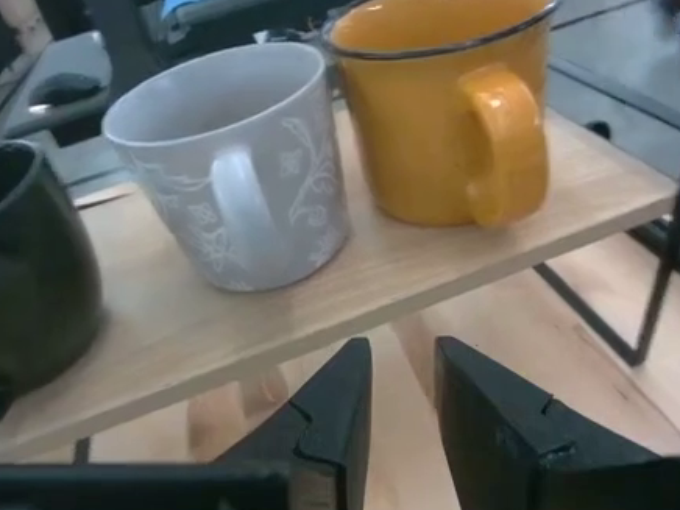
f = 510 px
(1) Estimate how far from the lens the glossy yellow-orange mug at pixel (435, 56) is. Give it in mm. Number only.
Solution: 197
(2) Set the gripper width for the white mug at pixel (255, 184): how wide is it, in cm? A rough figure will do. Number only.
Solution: 9
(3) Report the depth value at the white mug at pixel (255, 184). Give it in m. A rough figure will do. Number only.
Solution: 0.17
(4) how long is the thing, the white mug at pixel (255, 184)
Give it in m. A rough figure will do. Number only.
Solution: 0.12
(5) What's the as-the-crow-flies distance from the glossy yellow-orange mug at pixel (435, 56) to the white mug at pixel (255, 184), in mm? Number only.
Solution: 88
